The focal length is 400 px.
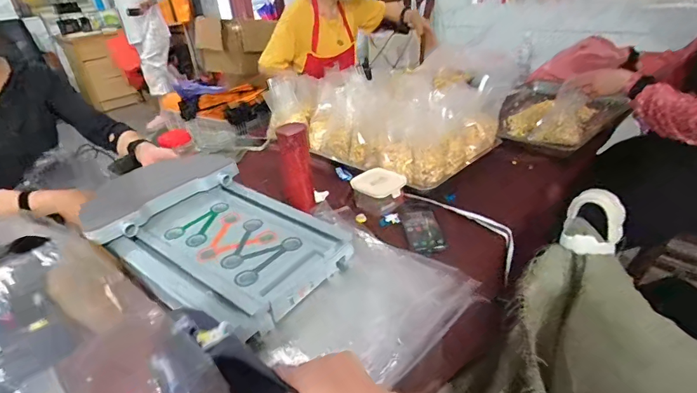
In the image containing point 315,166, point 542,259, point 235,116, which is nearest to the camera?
point 542,259

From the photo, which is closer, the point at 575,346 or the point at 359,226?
the point at 575,346

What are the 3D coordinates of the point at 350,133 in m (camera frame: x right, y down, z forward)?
(0.004, -0.177, 1.125)

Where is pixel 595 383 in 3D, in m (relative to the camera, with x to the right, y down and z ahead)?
(0.404, 0.306, 0.652)

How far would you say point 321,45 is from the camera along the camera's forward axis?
1.609m

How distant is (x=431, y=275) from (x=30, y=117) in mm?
1180

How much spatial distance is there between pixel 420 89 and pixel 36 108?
1107 millimetres

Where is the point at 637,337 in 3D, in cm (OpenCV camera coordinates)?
(45.6, 22.3, 62.7)

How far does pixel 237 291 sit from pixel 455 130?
0.671 metres

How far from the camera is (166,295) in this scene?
67.1 centimetres

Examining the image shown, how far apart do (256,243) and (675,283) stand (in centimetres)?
108.6

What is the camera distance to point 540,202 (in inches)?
42.26

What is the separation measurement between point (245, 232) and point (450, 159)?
21.23 inches

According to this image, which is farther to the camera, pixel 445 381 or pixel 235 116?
pixel 235 116

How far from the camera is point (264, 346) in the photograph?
24.65 inches

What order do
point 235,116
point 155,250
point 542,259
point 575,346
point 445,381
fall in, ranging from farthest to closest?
point 235,116
point 445,381
point 542,259
point 155,250
point 575,346

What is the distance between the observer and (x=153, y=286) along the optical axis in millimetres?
705

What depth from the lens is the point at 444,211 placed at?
91.1 centimetres

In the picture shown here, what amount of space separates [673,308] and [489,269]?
62.7 centimetres

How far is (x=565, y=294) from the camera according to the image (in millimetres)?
810

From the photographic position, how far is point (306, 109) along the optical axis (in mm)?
1375

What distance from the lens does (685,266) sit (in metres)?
1.503
